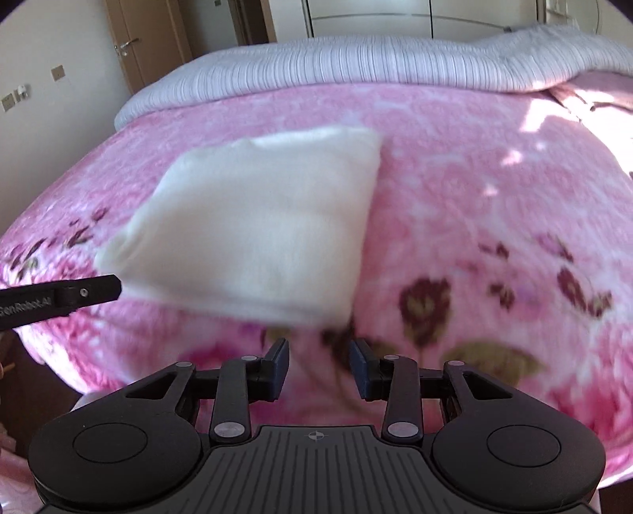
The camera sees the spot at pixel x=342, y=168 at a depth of 10.0in.
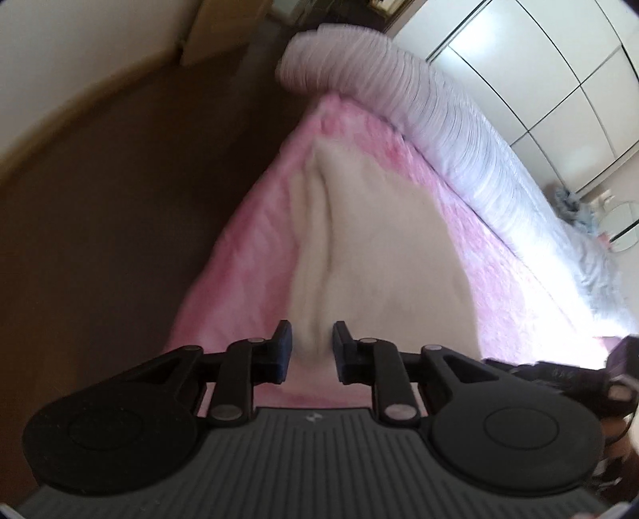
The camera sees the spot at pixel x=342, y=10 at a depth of 119.3in.
